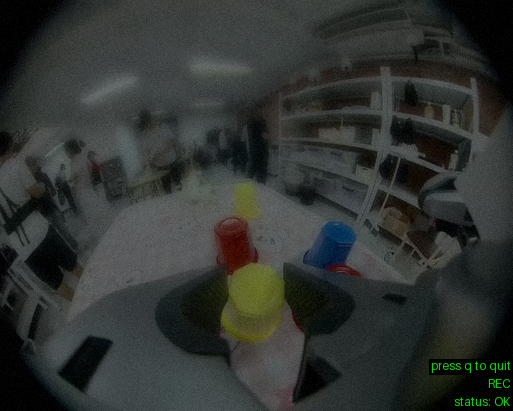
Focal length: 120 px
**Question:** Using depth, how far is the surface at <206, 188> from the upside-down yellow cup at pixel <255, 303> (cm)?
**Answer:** 35cm

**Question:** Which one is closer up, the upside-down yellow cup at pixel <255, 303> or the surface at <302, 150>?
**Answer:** The upside-down yellow cup at pixel <255, 303>

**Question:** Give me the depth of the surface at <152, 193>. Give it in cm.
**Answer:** 126cm

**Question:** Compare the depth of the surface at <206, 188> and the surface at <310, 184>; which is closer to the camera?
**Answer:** The surface at <206, 188>

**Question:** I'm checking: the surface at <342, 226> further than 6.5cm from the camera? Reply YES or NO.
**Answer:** YES

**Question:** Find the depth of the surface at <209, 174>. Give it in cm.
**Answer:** 381cm

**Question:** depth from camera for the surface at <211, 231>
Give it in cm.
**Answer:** 27cm

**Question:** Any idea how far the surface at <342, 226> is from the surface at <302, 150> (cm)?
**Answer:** 229cm

